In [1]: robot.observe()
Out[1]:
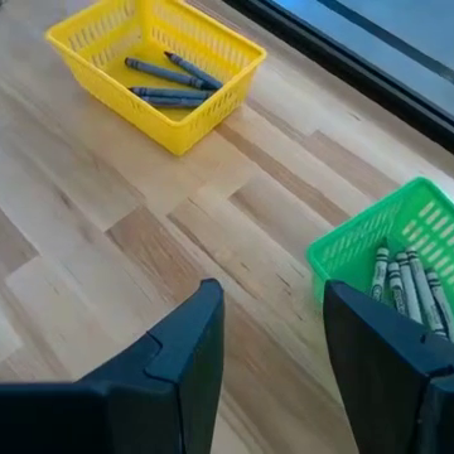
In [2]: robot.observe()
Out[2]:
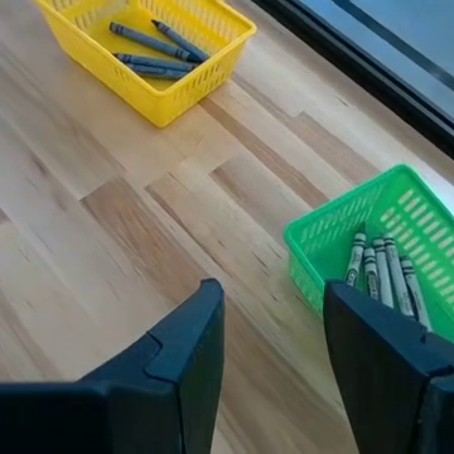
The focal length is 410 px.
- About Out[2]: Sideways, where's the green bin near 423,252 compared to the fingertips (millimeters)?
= right 124
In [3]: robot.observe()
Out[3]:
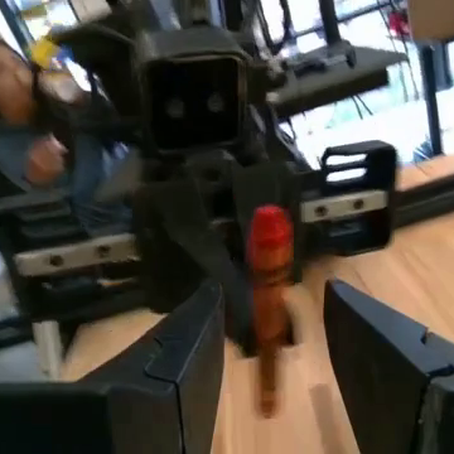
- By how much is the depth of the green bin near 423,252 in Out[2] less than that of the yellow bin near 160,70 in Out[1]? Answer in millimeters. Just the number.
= 89
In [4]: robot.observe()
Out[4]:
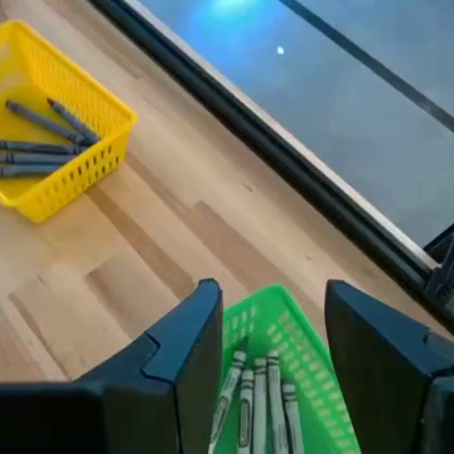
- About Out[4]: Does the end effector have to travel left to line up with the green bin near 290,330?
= Nope.
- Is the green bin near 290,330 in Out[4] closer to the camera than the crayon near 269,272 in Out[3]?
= Nope.
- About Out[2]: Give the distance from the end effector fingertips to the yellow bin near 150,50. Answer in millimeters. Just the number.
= 340
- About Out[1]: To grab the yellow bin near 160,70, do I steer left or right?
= left
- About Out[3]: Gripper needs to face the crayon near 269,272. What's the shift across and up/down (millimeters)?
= left 4; up 10
